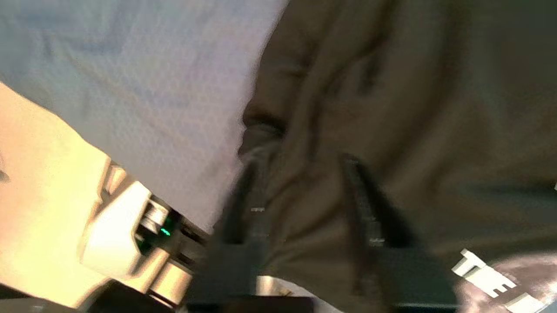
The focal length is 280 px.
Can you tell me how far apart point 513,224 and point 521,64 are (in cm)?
10.6

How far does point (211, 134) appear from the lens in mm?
217

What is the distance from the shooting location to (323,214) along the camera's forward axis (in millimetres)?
203

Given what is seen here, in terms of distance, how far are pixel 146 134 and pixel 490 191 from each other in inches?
10.25

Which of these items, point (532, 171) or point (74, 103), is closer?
point (532, 171)

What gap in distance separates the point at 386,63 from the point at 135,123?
19.8cm

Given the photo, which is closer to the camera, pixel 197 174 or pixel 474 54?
pixel 474 54

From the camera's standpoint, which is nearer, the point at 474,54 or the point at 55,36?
the point at 474,54

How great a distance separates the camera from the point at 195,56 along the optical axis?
0.201 m

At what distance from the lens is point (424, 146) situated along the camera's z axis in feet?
0.594

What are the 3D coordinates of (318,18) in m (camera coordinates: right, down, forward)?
(0.025, -0.088, 0.176)

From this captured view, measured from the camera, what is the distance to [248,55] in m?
0.192

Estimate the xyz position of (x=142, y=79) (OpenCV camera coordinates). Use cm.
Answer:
(-10.6, -6.1, 21.6)

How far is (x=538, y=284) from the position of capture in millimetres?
195

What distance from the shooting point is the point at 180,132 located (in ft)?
0.735

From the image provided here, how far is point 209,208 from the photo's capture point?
25.5 cm

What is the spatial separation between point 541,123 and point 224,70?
0.198m

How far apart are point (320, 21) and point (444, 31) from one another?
7.1cm

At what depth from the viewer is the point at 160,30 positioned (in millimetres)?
200

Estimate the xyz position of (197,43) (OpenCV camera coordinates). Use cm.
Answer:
(-5.8, -8.1, 19.8)

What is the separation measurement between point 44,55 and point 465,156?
328mm
